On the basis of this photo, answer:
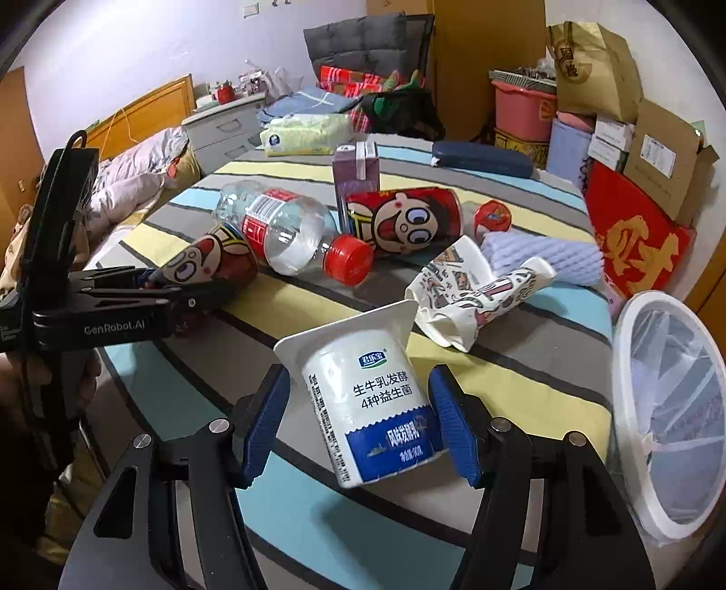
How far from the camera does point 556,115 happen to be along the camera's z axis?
2.026ft

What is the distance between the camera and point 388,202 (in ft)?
0.562

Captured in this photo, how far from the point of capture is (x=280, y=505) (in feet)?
0.339

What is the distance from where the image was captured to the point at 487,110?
80.3 centimetres

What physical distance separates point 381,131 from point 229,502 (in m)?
0.761

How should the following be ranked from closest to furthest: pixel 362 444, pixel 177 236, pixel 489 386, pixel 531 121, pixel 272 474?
pixel 362 444 → pixel 272 474 → pixel 489 386 → pixel 177 236 → pixel 531 121

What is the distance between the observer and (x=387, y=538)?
9.0cm

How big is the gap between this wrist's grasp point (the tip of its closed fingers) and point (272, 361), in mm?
58

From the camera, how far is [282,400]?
0.100m

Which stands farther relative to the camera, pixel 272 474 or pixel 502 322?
pixel 502 322

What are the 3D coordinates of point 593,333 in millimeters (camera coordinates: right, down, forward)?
(169, 23, 145)

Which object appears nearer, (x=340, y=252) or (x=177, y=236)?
(x=340, y=252)

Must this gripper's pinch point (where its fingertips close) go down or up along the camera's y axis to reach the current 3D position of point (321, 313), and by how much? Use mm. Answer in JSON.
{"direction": "up", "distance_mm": 29}

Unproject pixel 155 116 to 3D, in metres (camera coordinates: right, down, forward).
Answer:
(-1.103, -1.021, 0.983)

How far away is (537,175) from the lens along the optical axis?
1.011ft

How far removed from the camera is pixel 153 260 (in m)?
0.246

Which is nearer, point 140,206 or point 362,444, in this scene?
point 362,444

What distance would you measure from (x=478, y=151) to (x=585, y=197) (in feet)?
2.267

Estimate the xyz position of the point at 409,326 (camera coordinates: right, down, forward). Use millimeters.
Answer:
(23, 11, 121)

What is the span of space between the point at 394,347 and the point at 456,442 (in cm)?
4.5

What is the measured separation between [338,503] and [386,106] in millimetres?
766

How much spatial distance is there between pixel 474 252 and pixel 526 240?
0.160 feet

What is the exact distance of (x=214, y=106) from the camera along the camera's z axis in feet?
2.983

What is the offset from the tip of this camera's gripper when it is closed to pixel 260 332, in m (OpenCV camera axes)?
(-0.063, -0.016, 0.044)

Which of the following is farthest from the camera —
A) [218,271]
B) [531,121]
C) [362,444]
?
[531,121]

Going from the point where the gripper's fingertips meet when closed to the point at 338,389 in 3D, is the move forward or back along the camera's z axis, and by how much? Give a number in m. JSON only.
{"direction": "back", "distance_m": 0.030}

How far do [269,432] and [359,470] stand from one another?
3.3 centimetres
